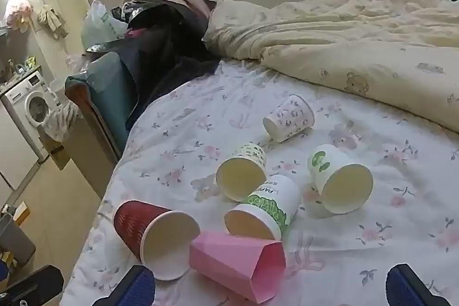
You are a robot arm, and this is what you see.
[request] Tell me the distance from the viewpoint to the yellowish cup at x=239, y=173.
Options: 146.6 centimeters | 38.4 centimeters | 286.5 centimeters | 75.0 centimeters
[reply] 38.4 centimeters
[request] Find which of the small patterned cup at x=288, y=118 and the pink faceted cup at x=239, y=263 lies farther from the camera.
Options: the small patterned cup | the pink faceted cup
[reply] the small patterned cup
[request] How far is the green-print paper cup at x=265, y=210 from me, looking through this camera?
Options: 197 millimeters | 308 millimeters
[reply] 308 millimeters
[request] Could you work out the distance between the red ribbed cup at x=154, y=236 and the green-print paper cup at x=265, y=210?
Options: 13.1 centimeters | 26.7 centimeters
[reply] 13.1 centimeters
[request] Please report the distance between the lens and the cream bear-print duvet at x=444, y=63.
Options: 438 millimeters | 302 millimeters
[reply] 438 millimeters
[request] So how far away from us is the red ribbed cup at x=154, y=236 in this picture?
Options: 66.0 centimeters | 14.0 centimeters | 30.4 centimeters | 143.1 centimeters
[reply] 30.4 centimeters
